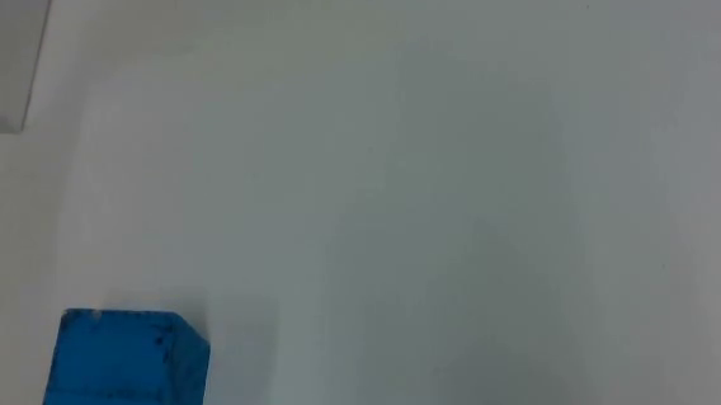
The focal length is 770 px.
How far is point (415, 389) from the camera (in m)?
0.368
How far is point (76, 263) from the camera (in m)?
0.398
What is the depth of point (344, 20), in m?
0.447
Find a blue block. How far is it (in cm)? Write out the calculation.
Position in the image: (128, 370)
Edge pixels: (51, 366), (205, 387)
Apparent size = sqrt((205 - 51)^2 + (387 - 366)^2) = 155 px
Physical size: about 6.8 cm
Depth = focal length * physical size / apparent size = 770 * 6.8 / 155 = 33.8 cm
